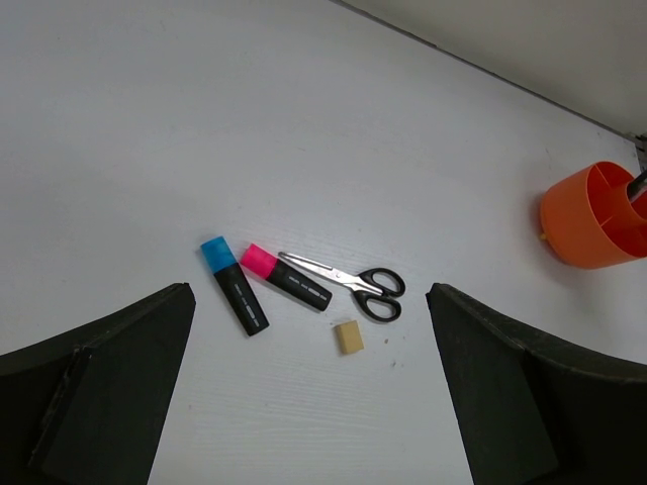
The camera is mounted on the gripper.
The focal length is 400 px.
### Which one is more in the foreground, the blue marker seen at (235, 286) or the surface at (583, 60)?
blue marker seen at (235, 286)

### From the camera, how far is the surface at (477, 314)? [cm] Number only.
10.8

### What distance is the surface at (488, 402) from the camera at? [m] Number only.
0.099

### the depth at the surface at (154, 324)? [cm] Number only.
11.6

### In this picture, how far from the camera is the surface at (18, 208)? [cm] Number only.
35.3

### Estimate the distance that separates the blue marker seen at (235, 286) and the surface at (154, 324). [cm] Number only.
27.8

